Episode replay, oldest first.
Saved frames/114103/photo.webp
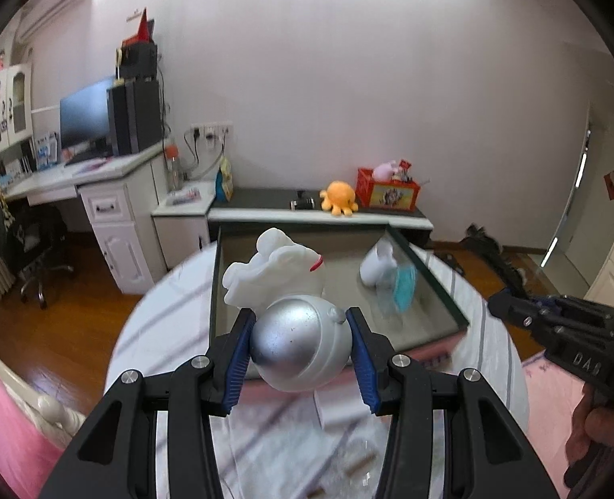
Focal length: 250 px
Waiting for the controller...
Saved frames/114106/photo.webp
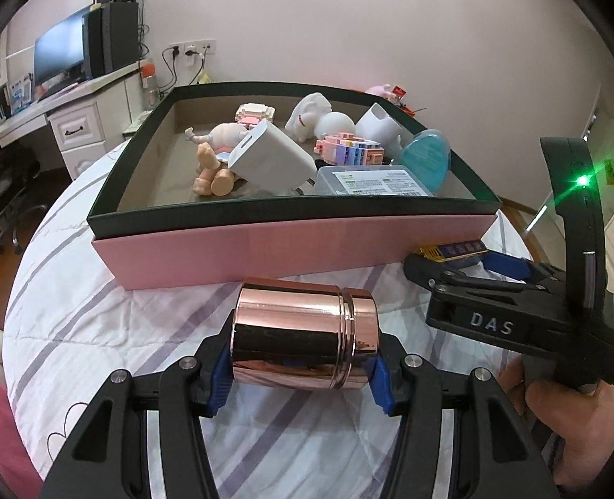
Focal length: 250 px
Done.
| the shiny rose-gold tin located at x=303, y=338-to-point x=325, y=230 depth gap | 0.04 meters |
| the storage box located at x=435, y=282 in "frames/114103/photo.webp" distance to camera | 0.30 meters |
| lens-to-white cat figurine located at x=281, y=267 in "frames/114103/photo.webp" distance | 0.11 meters |
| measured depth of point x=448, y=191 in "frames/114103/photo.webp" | 1.53 meters |
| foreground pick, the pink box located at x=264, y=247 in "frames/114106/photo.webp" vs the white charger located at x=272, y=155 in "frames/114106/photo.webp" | the pink box |
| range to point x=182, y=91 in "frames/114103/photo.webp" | 1.03 meters |
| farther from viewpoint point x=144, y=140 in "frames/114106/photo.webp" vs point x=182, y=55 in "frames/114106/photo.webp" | point x=182, y=55 in "frames/114106/photo.webp" |
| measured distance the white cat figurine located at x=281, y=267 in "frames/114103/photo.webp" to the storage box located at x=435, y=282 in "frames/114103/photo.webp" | 0.26 meters |
